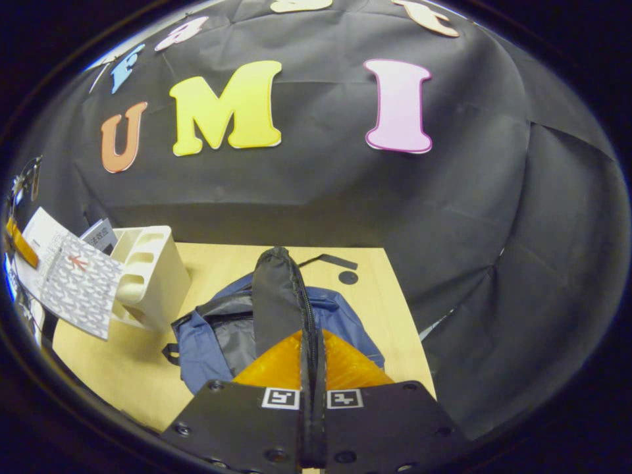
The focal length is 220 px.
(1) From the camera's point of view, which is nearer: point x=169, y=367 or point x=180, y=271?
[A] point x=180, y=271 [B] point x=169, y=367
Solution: B
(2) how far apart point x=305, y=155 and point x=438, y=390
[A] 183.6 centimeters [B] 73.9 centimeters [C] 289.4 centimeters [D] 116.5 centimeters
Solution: D
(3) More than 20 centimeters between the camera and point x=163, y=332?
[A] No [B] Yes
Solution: B
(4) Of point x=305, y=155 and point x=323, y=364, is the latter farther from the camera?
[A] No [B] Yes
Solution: A
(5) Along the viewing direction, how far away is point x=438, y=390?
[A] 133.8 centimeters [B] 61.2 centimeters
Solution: B
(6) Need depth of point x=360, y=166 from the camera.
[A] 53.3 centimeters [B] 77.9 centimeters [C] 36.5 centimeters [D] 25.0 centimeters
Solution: A
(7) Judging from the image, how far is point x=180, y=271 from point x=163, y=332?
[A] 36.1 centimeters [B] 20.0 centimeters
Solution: B
